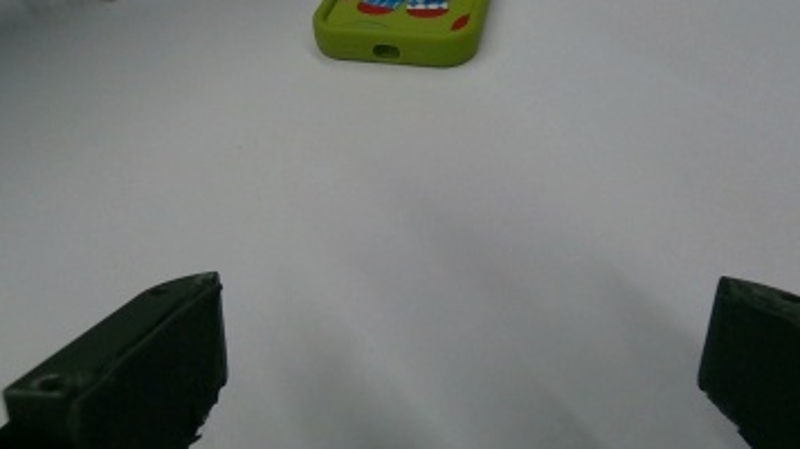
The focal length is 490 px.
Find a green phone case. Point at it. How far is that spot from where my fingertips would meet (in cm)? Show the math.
Where the fingertips would meet: pixel (451, 288), depth ≈ 11.2 cm
Green phone case: pixel (403, 21), depth ≈ 21.5 cm
Ahead = object depth − fingertip depth = 21.5 − 11.2 = 10.3 cm
Right of the fingertips ≈ -1.3 cm
Down from the fingertips ≈ -11.1 cm
Distance = √(ahead² + right² + down²) = √(10.3² + (-1.3)² + (-11.1)²) = 15.2 cm
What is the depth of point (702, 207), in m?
0.159
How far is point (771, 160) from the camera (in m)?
0.168
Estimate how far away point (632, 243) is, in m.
0.153
